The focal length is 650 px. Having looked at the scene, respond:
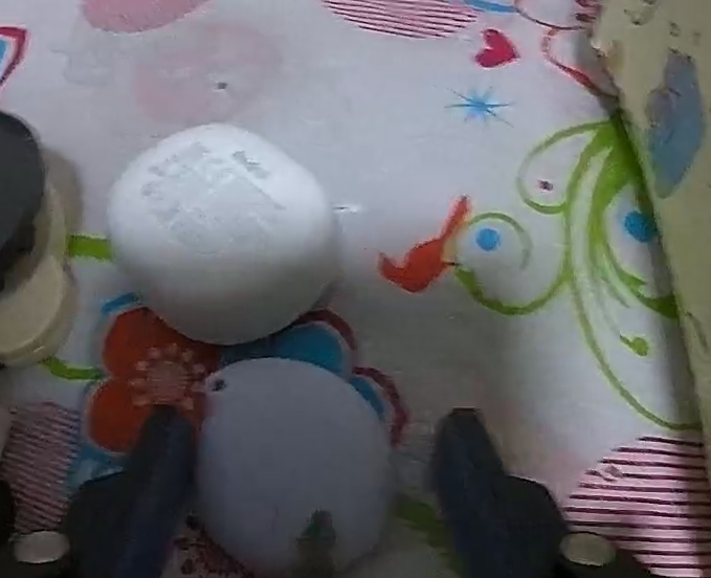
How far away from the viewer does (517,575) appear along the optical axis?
0.08 m

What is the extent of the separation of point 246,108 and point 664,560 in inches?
5.99

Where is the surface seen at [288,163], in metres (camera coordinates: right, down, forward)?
(-0.014, -0.027, 0.138)

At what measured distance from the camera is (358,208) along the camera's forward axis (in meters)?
0.15

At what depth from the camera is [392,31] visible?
187 millimetres

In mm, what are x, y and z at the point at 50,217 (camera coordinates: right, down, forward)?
(-74, -17, 145)

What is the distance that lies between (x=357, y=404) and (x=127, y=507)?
0.05m

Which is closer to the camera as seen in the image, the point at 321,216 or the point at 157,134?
the point at 321,216

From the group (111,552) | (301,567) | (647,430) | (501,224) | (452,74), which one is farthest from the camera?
(452,74)

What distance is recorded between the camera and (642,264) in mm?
147

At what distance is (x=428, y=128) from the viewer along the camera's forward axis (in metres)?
0.17

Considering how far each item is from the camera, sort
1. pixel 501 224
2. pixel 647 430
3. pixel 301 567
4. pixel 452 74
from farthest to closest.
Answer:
pixel 452 74 → pixel 501 224 → pixel 647 430 → pixel 301 567

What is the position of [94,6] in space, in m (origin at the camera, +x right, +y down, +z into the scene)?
(-0.090, -0.099, 0.197)

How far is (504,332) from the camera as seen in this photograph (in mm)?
139

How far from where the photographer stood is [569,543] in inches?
3.12

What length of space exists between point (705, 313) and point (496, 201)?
5.9 centimetres

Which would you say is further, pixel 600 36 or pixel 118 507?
pixel 600 36

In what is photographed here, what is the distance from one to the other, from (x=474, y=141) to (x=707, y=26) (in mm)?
70

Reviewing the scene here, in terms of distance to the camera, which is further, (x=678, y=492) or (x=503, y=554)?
(x=678, y=492)

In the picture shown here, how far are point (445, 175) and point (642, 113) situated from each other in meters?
0.05

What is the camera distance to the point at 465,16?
7.54 inches

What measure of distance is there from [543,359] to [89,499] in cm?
9.5

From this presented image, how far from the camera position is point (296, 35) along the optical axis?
0.19 meters
